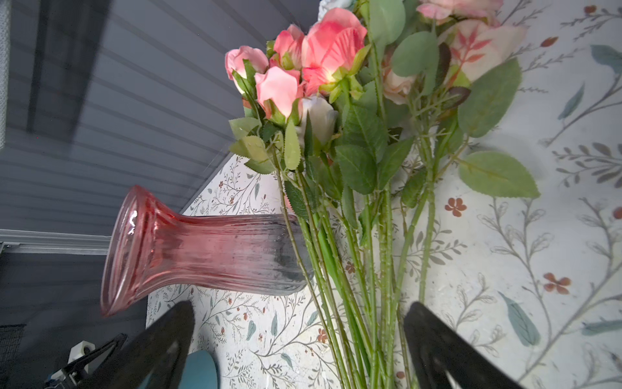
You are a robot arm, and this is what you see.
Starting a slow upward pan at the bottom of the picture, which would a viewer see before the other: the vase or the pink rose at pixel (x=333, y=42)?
the vase
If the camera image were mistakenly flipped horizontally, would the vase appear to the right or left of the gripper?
right
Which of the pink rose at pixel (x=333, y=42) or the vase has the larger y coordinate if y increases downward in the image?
the vase
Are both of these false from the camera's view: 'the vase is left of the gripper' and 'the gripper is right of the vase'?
no
